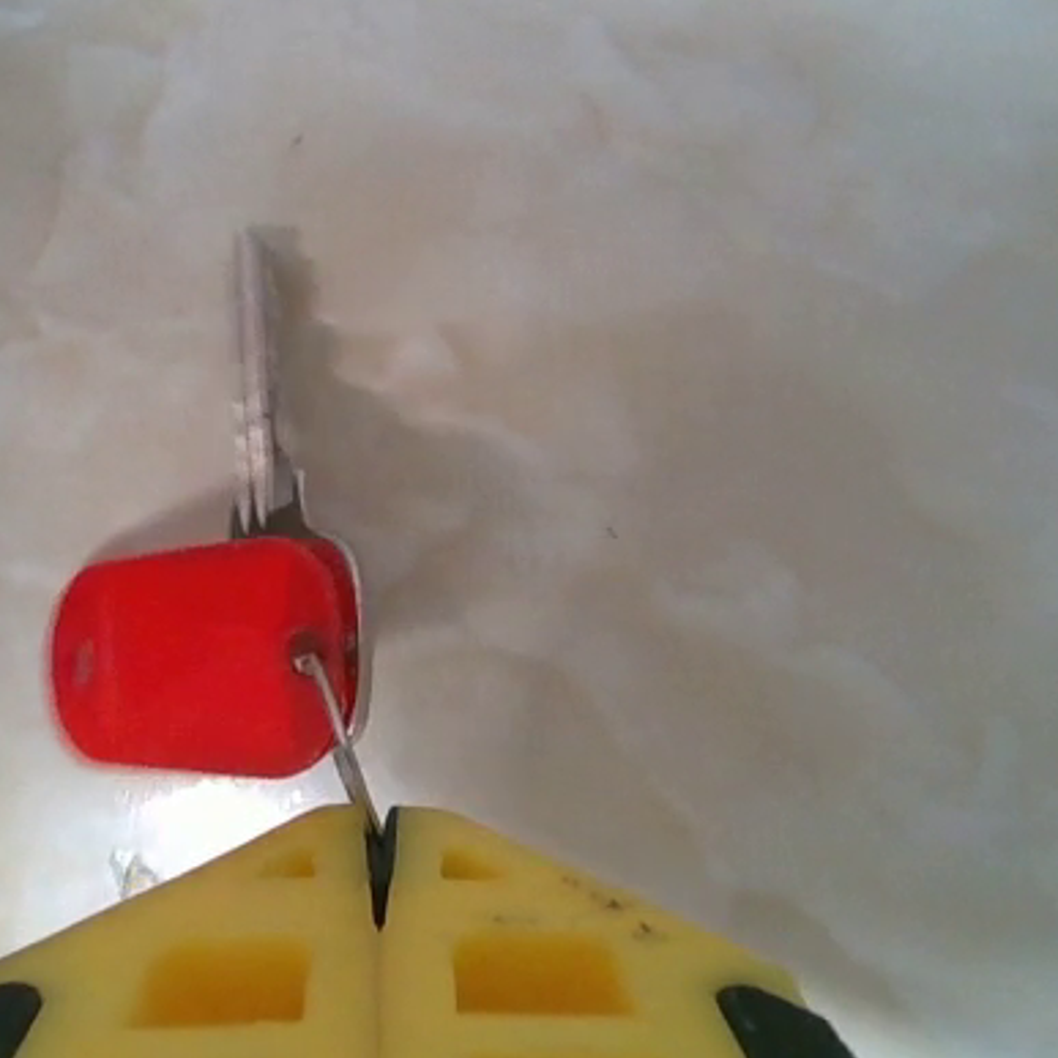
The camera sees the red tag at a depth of 103 millimetres.
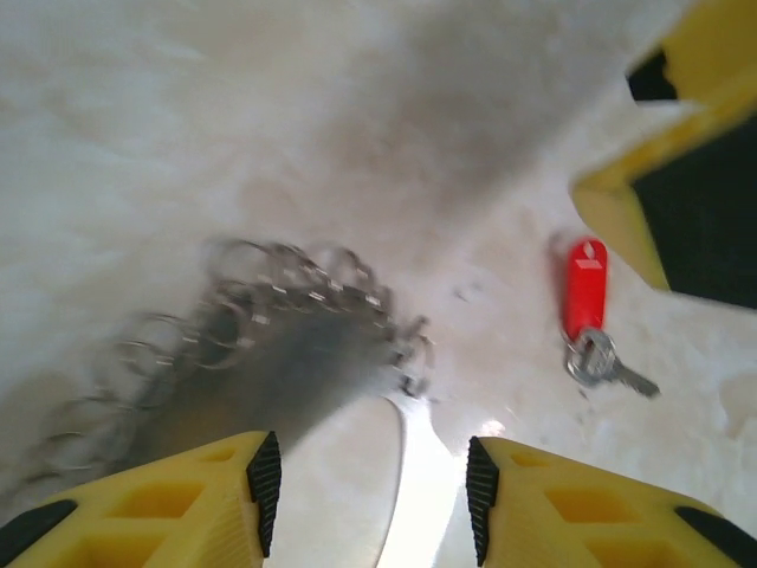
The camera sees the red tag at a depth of 208 millimetres.
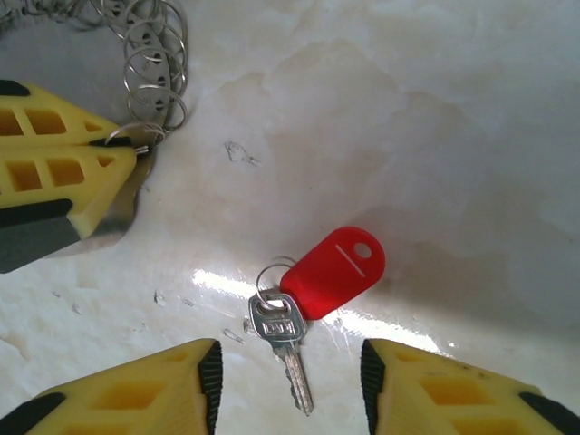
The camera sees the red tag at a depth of 120 millimetres.
